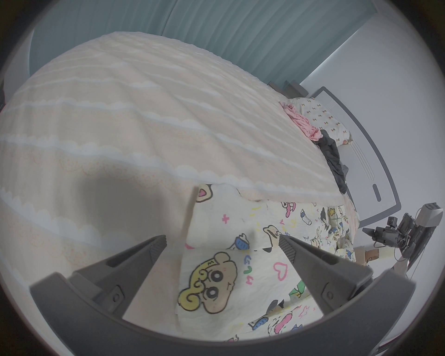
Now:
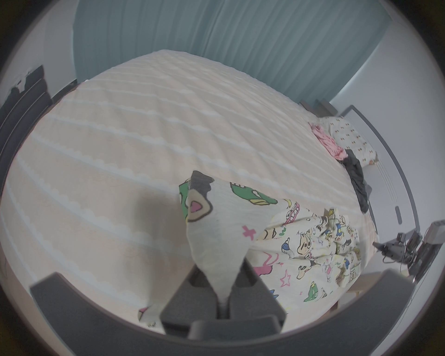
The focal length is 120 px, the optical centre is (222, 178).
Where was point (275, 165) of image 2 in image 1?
[244, 152]
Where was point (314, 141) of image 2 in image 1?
[288, 121]
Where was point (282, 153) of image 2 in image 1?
[253, 134]
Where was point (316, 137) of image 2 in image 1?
[289, 117]
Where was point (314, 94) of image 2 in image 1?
[284, 75]
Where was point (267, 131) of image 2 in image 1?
[230, 106]
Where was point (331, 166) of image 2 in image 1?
[307, 148]
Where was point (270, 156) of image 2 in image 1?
[235, 139]
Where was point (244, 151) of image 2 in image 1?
[191, 134]
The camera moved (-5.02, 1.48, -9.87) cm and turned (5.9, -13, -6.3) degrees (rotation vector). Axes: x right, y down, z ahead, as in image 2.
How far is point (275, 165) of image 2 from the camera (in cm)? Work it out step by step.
Match in image 1: (244, 152)
Lens distortion: small
With the camera's turn undone = (244, 152) rotated by (-5.9, 13, 6.3) degrees = (276, 168)
Disparity in y = 168 - 165 = 3 px, too small to triangulate
Depth: about 29.0 cm
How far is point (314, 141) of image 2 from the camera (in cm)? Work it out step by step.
Match in image 1: (288, 121)
Lens distortion: too large to triangulate
Depth: about 55.6 cm
